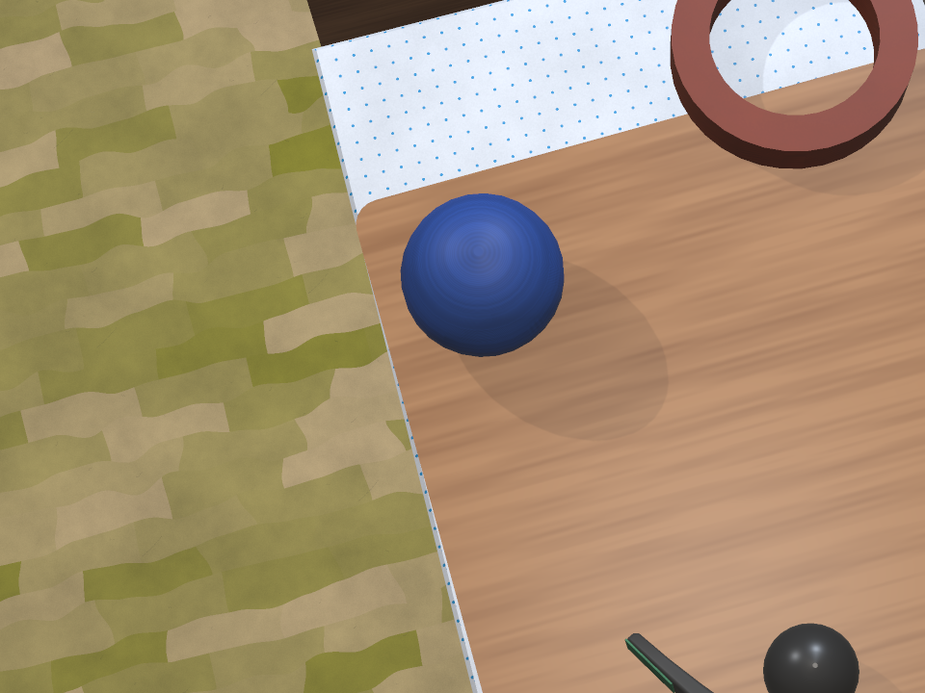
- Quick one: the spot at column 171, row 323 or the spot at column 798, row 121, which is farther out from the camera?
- The spot at column 171, row 323
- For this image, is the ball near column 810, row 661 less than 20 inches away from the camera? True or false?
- False
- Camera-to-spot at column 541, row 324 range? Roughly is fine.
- 40 inches
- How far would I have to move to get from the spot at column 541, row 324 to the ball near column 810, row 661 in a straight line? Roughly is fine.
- 7 inches
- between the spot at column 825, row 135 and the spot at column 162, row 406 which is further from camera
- The spot at column 162, row 406
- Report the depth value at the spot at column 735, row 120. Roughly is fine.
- 41 inches
